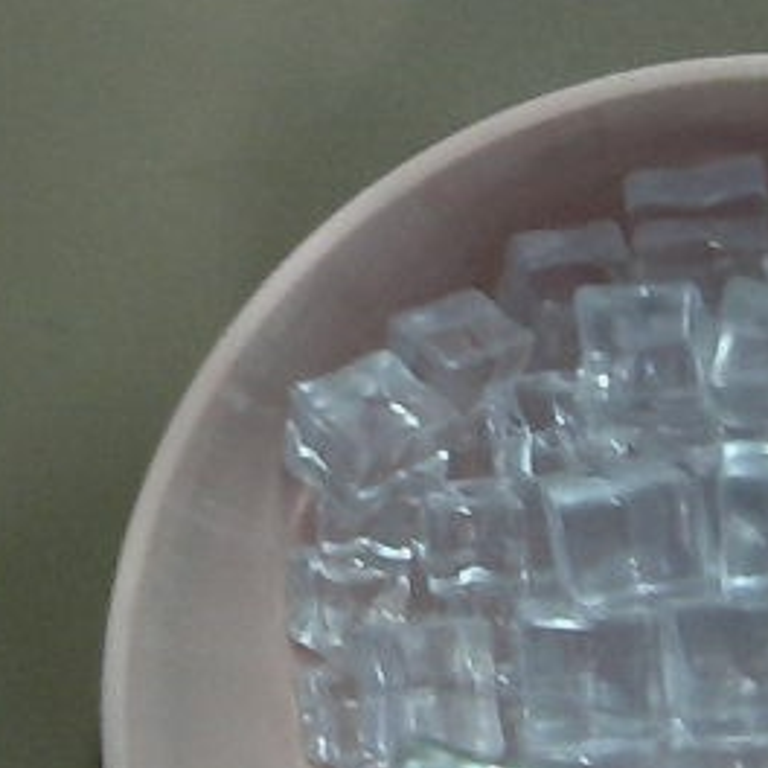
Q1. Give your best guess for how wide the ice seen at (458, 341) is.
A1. 21mm.

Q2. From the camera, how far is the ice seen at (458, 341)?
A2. 257mm.

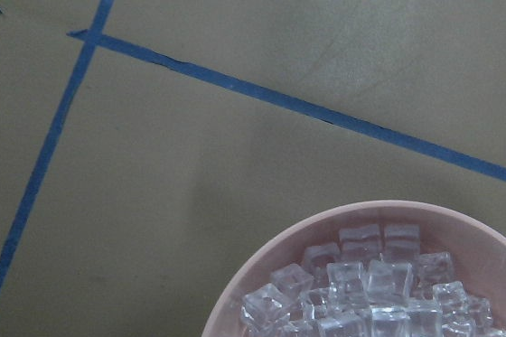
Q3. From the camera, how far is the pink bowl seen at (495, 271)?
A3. 241mm.

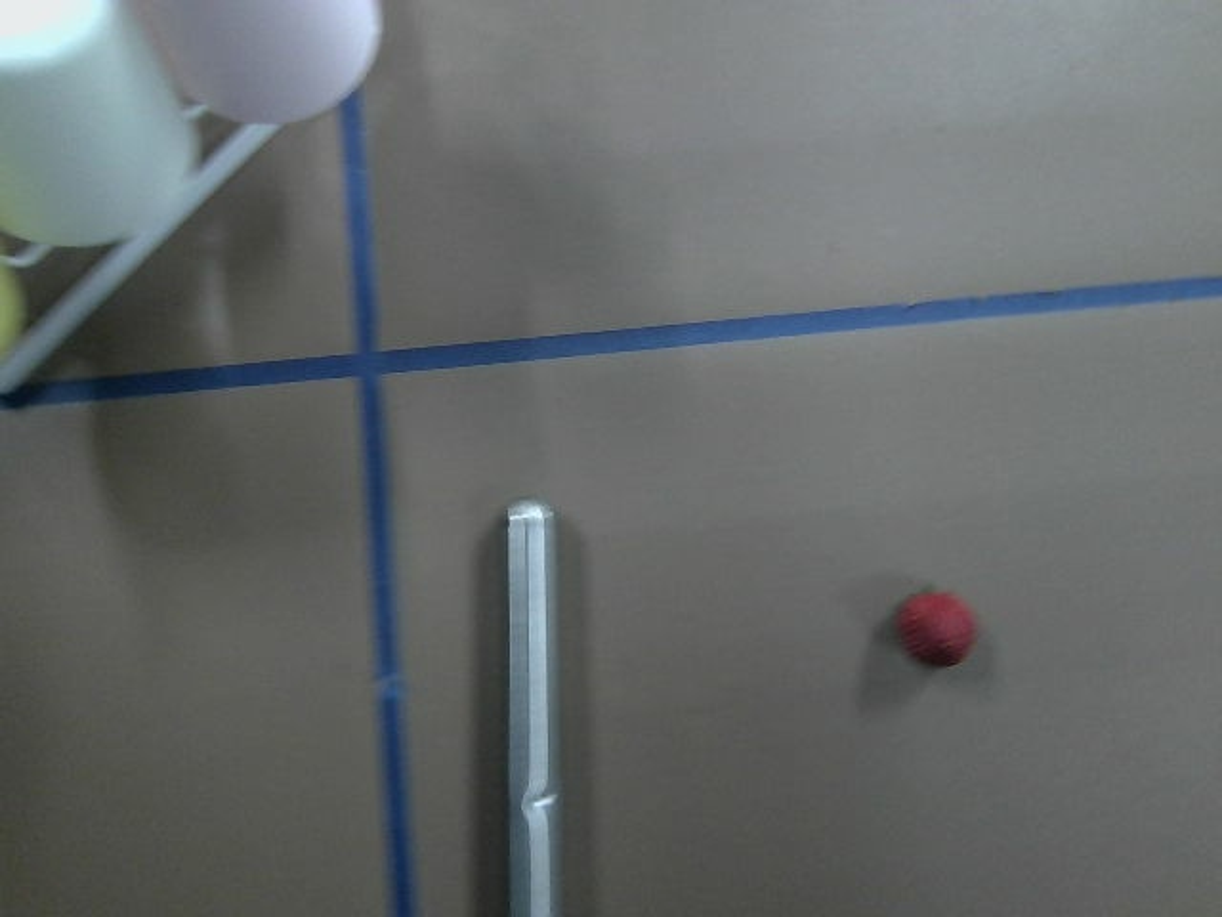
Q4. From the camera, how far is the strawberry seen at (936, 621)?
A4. 349mm.

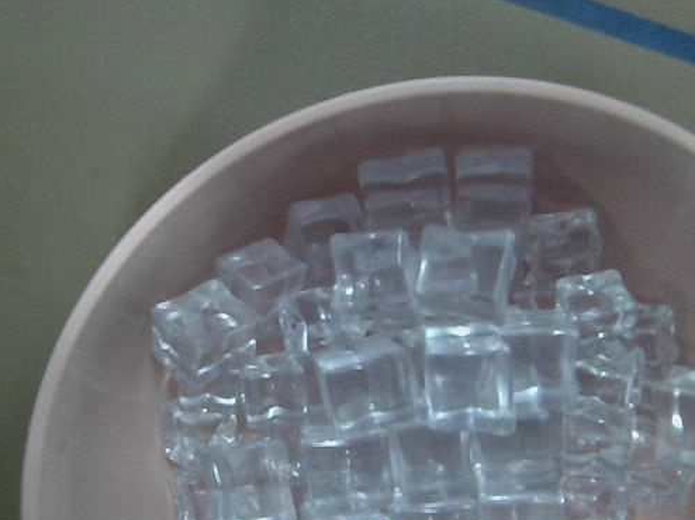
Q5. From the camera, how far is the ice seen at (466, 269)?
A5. 179mm.

